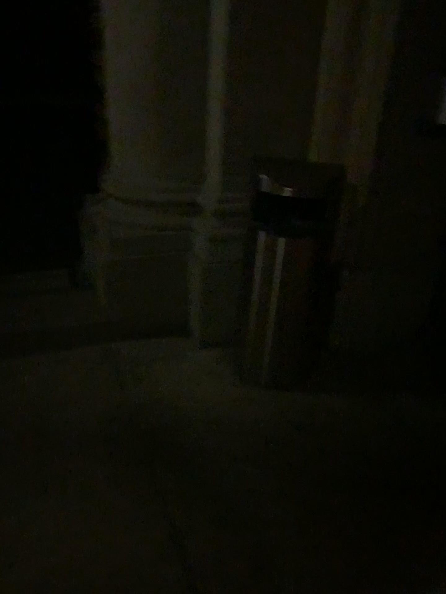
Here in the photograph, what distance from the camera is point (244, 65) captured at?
2.29 m

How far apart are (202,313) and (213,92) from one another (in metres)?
1.09

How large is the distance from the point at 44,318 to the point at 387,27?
7.00ft

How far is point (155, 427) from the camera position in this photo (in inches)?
83.1

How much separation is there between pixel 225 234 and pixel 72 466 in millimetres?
1252

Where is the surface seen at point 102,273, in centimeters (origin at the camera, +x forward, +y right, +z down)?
(252, -61, -9)

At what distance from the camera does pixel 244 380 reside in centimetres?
239

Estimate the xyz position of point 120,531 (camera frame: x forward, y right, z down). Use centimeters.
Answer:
(165, -34, 80)

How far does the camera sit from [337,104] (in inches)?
90.0

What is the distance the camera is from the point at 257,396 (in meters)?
2.34

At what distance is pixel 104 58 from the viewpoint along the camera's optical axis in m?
2.35

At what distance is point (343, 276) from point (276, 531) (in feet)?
4.45

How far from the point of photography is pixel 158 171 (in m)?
2.54

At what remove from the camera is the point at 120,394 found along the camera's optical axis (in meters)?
2.29

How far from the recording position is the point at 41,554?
157 cm

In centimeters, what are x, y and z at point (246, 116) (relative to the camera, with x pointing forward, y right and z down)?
(241, 12, -85)

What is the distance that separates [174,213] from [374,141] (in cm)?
105

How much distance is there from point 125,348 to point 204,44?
1538 mm
